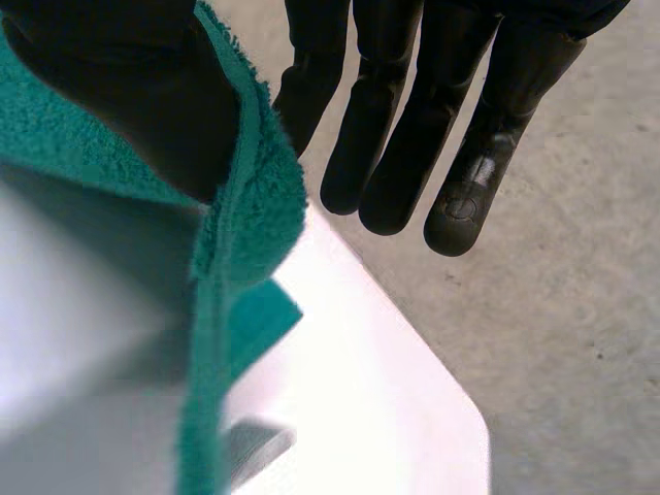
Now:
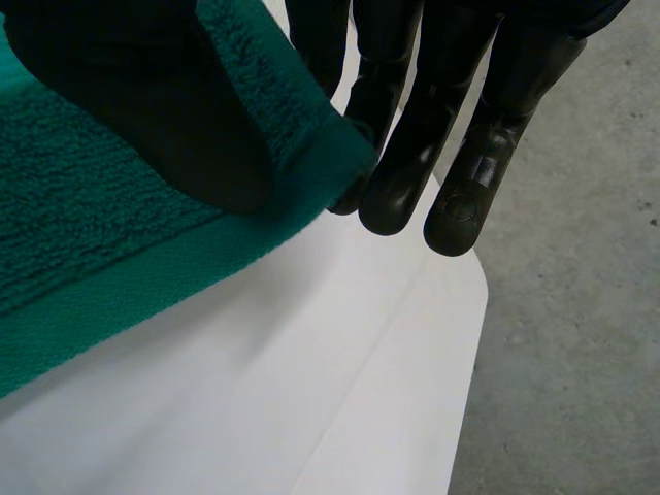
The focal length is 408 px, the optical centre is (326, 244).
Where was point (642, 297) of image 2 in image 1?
[616, 419]
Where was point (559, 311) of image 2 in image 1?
[554, 440]
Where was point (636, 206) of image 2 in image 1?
[583, 346]
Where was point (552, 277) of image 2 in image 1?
[538, 411]
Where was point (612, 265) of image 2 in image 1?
[582, 394]
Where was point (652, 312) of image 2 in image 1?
[628, 431]
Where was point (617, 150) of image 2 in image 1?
[554, 305]
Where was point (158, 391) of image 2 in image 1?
out of view
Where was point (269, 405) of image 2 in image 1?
out of view
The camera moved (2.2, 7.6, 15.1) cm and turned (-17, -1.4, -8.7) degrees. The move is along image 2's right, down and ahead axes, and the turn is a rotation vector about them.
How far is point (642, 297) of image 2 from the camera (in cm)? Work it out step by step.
Match in image 1: (616, 419)
Lens distortion: small
With the camera's turn undone = (616, 419) rotated by (17, 1.4, 8.7) degrees = (585, 329)
Parallax in x = 585 - 642 = -57 px
Pixels from centre = 585 - 326 = 259 px
Depth = (focal length * move right - pixels from centre * move ahead) / parallax = (408 * 2.2 - 259 * 15.1) / (-57) = (897.6 - 3910.9) / (-57) = -3013.3 / (-57) = 52.9 cm
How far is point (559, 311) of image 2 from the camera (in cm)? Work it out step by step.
Match in image 1: (554, 440)
Lens distortion: small
With the camera's turn undone = (554, 440) rotated by (17, 1.4, 8.7) degrees = (523, 337)
Parallax in x = 523 - 559 = -36 px
Pixels from centre = 523 - 326 = 197 px
Depth = (focal length * move right - pixels from centre * move ahead) / parallax = (408 * 2.2 - 197 * 15.1) / (-36) = (897.6 - 2974.7) / (-36) = -2077.1 / (-36) = 57.7 cm
